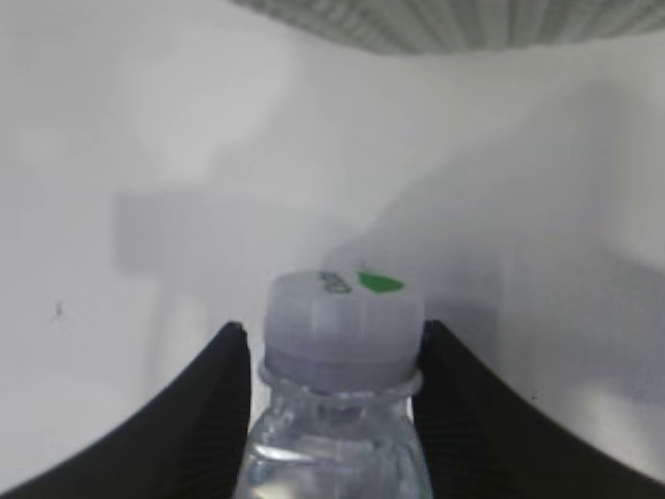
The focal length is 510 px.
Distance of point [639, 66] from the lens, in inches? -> 4.3 in
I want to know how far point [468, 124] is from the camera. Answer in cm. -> 12.1 cm
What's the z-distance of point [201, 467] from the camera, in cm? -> 7.6 cm
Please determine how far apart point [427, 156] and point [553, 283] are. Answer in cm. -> 4.1 cm
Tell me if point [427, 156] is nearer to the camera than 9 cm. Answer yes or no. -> no
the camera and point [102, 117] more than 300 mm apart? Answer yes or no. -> no
